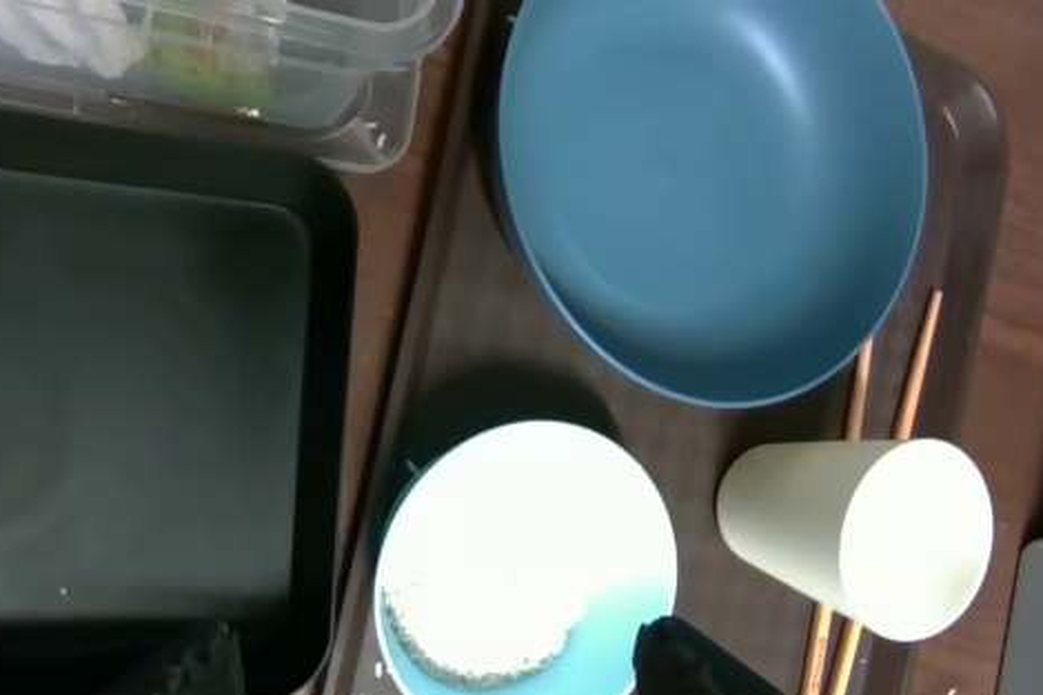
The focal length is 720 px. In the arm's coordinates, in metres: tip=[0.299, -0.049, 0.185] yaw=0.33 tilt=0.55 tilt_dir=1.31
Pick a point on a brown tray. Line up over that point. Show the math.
Brown tray: at (495, 365)
Spot straight below the gripper: (267, 481)
Offset right in the picture ~ 0.094 m
Offset up in the picture ~ 0.047 m
Picture right, in the arm's axes = (cos(yaw), sin(yaw)) = (cos(0.33), sin(0.33)) = (0.946, 0.324)
Picture up, in the arm's axes = (-sin(yaw), cos(yaw)) = (-0.324, 0.946)
Move = offset right * picture right + offset up * picture up = 0.094 * (0.946, 0.324) + 0.047 * (-0.324, 0.946) = (0.074, 0.075) m
New position = tip + move = (0.299, -0.049) + (0.074, 0.075) = (0.373, 0.026) m
Distance to move = sqrt(0.074**2 + 0.075**2) = 0.105 m
Lined up before the move (within 0.02 m)? 0.105 >= 0.02, so no
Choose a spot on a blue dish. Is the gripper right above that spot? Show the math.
Blue dish: at (711, 125)
Spot straight below the gripper: (267, 481)
Offset right in the picture ~ 0.198 m
Offset up in the picture ~ 0.161 m
Picture right, in the arm's axes = (cos(yaw), sin(yaw)) = (cos(0.33), sin(0.33)) = (0.946, 0.324)
Picture up, in the arm's axes = (-sin(yaw), cos(yaw)) = (-0.324, 0.946)
Move = offset right * picture right + offset up * picture up = 0.198 * (0.946, 0.324) + 0.161 * (-0.324, 0.946) = (0.135, 0.216) m
New position = tip + move = (0.299, -0.049) + (0.135, 0.216) = (0.434, 0.167) m
Distance to move = sqrt(0.135**2 + 0.216**2) = 0.255 m
Lined up (within 0.02 m)? 0.255 >= 0.02, so no
